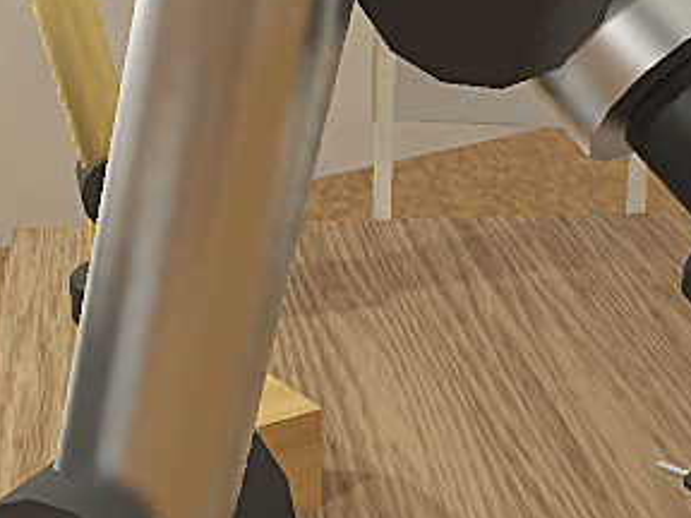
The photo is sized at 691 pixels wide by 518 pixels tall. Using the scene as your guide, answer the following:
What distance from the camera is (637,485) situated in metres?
0.900

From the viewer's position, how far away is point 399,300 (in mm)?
1131

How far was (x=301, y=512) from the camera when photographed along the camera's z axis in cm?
85.6

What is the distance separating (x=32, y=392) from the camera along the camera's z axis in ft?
3.205
